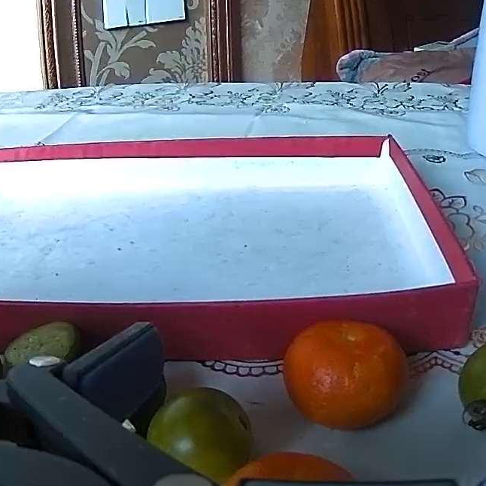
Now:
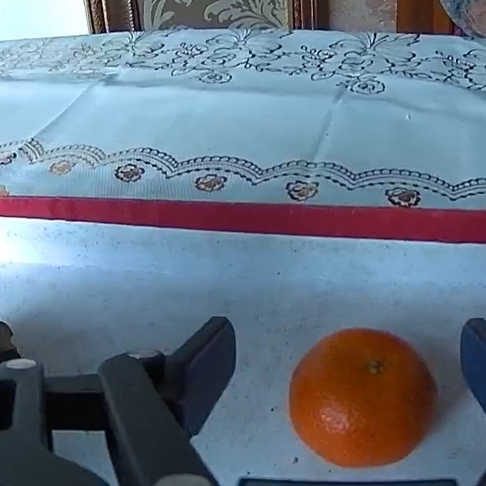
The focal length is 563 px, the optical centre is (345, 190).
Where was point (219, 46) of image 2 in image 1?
[165, 92]
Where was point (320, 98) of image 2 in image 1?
[245, 116]
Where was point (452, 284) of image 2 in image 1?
[332, 182]
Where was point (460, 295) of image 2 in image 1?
[336, 187]
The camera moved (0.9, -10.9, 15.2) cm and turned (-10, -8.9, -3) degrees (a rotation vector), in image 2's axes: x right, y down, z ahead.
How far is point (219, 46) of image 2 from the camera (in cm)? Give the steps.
Same point in image 1: (165, 92)
Lens distortion: too large to triangulate
Depth by eye ≈ 50.1 cm
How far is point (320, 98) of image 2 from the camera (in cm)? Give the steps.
Same point in image 1: (245, 116)
Lens distortion: small
Without the rotation = (245, 116) rotated by (10, 8.9, 3) degrees = (338, 11)
Shift in y = 11 − 98 = -87 px
Pixels from centre = 11 − 190 = -179 px
Depth = (focal length × move down − pixels from centre × move ahead) / shift = (563 × (-10.9) − (-179) × 15.2) / (-87) = (-6136.7 − (-2720.8)) / (-87) = -3415.9 / (-87) = 39.3 cm
